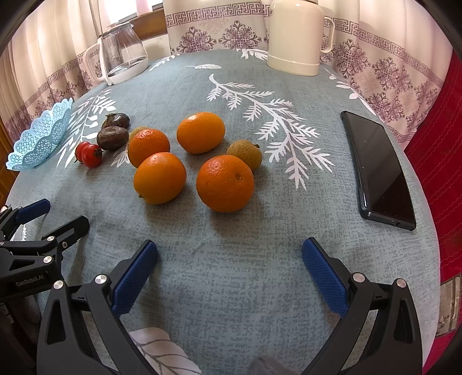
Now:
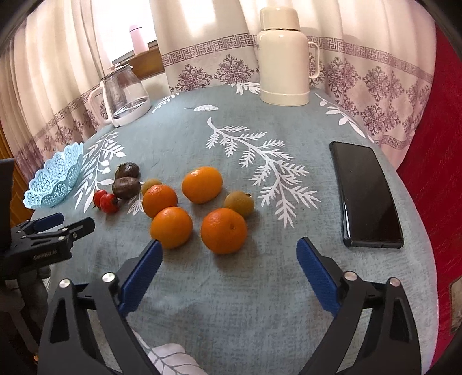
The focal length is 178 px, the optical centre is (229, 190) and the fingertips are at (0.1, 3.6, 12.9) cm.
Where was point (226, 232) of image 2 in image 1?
[230, 181]
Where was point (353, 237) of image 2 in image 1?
[370, 209]
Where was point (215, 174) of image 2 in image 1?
[216, 121]
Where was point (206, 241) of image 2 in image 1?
[203, 193]
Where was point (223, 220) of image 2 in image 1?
[228, 166]
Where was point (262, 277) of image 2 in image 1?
[269, 246]
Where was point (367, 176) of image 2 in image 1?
[379, 149]
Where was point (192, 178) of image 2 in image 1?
[189, 123]
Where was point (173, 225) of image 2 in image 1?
[162, 175]
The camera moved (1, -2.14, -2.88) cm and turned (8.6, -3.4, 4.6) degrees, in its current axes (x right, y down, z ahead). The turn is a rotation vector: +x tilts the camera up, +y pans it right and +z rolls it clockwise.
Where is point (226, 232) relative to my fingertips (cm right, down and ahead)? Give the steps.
Same point in image 1: (230, 181)
Lens distortion: small
Corrected for the turn = (230, 181) rotated by (-8.6, 3.4, -4.6) degrees = (241, 207)
Parallax in y = 207 - 232 = -25 px
Pixels from centre = 207 - 190 = 17 px
Depth = (focal length · move down - pixels from centre · move ahead) / parallax = (178 · (-2.14) - 17 · (-2.88)) / (-25) = (-380.92 - (-48.96)) / (-25) = -331.96 / (-25) = 13.3 cm
Right of the camera = (x - centre x) · depth / focal length = (226 - 229) · 13.3 / 178 = -0.2 cm
Down from the camera = (y - centre y) · depth / focal length = (232 - 190) · 13.3 / 178 = 3.1 cm
Offset = (right, down, depth) - fingertips = (-0.2, 3.1, 13.3) - (0.1, 3.6, 12.9) = (-0.3, -0.5, 0.4) cm
Between the fingers? yes
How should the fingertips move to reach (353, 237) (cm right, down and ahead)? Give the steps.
Same point in image 1: (370, 209)
Lens distortion: too large to triangulate
Estimated depth ≈ 12.9 cm
Right of the camera ≈ 11.3 cm
Down from the camera ≈ 4.3 cm
Offset = (right, down, depth) - fingertips = (11.3, 4.3, 12.9) - (0.1, 3.6, 12.9) = (11.2, 0.7, 0.0) cm
Between the fingers? no
